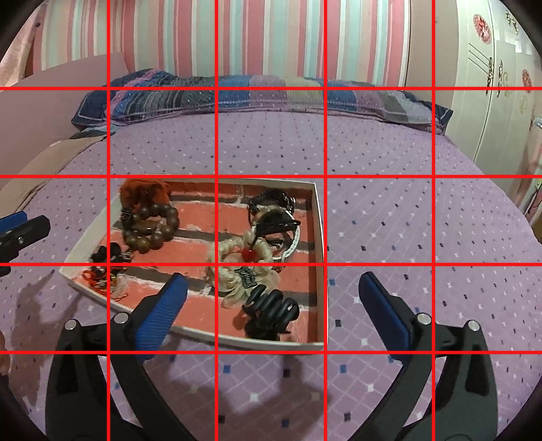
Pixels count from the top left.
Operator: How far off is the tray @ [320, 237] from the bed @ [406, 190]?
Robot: 293 millimetres
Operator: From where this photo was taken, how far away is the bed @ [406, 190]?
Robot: 386 millimetres
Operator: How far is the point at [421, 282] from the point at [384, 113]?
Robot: 943 millimetres
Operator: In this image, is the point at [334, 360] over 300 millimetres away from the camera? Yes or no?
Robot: No
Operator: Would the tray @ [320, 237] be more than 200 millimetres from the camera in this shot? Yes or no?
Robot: Yes
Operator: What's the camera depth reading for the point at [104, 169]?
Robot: 452 millimetres
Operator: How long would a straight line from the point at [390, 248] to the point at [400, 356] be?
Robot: 242 millimetres
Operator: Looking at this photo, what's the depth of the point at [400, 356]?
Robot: 56 millimetres
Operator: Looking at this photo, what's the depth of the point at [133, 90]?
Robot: 888 millimetres
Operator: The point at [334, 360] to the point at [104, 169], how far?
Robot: 670 millimetres
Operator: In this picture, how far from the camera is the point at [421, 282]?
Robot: 217 millimetres
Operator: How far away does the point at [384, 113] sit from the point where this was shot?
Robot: 846 millimetres
